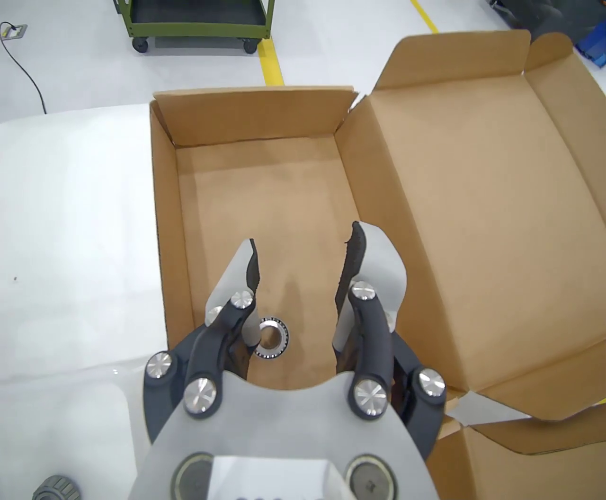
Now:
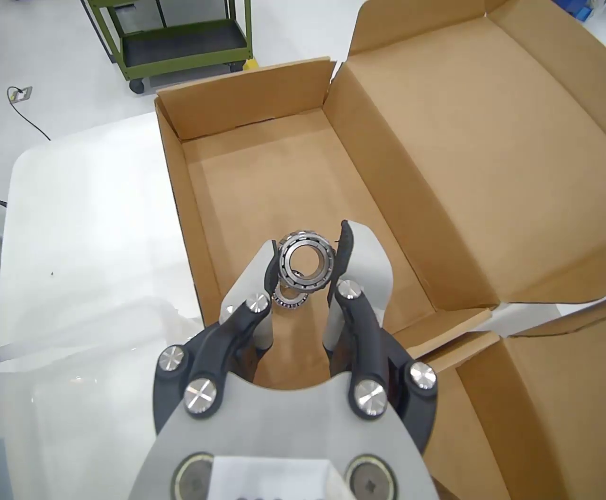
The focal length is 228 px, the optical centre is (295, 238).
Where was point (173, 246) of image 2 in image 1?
[150, 269]
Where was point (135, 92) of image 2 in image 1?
[137, 50]
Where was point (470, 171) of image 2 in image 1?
[472, 251]
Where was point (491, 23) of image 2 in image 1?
[526, 84]
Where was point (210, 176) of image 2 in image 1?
[202, 194]
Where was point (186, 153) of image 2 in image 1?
[179, 161]
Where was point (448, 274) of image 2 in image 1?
[428, 348]
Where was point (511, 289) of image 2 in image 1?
[482, 379]
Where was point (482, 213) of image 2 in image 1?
[474, 298]
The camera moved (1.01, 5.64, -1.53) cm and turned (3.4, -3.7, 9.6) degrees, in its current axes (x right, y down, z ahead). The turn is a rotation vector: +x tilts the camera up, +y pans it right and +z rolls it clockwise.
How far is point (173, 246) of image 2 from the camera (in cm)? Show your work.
Same point in image 1: (150, 269)
Lens distortion: small
Without the rotation = (150, 269) rotated by (-3.4, 3.7, -9.6) degrees = (176, 304)
Disparity in y = 304 - 246 = 58 px
Pixels from centre = 304 - 238 = 66 px
Depth = (focal length · move down - pixels from centre · move ahead) / disparity = (228 · 5.64 - 66 · (-1.53)) / 58 = (1285.92 - (-100.98)) / 58 = 1386.9 / 58 = 23.9 cm
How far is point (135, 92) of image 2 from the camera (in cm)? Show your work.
Same point in image 1: (137, 50)
Lens distortion: too large to triangulate
Depth ≈ 109.4 cm
